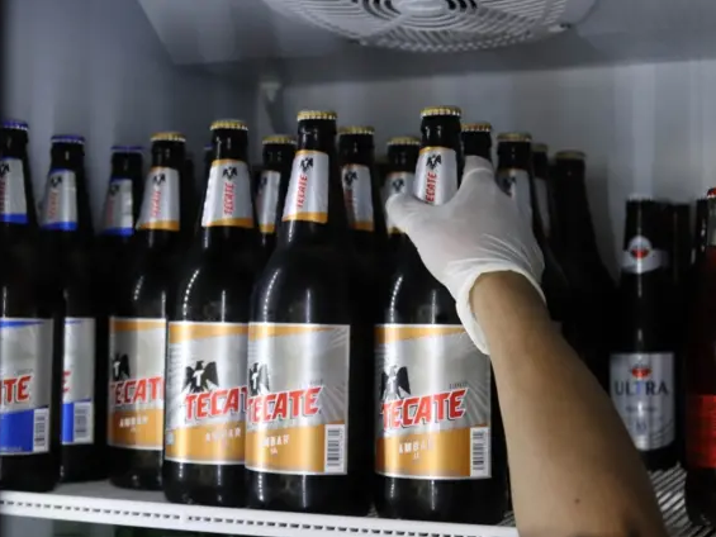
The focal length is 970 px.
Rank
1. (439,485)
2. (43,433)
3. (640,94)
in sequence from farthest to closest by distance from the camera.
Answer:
(640,94) > (43,433) > (439,485)

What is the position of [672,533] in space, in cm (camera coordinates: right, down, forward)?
(29, 25, 90)

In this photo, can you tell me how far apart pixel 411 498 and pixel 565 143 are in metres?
0.65

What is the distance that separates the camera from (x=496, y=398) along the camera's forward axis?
0.99m

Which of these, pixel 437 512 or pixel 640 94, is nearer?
pixel 437 512

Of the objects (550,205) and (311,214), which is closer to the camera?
(311,214)

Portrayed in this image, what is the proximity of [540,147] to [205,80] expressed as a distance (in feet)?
1.76

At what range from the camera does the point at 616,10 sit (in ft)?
3.76

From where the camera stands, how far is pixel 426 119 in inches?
40.6

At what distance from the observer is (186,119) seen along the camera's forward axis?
1482 mm

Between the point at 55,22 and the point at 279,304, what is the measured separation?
0.50 meters

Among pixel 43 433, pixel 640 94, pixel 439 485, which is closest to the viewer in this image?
pixel 439 485

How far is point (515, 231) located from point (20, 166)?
1.92ft

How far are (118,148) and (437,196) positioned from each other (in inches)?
19.4

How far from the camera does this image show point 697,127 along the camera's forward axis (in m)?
1.31

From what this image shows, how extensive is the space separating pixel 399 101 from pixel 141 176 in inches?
15.9

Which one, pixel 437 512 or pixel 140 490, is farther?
pixel 140 490

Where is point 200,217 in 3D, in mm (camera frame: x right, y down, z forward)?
(-186, -61, 1152)

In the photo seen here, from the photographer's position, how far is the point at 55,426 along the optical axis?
113cm

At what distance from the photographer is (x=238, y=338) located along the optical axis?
40.8 inches

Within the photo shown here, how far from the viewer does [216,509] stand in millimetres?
962

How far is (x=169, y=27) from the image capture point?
1.33 meters

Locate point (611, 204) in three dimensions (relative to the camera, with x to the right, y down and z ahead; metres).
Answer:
(0.35, -0.09, 1.36)
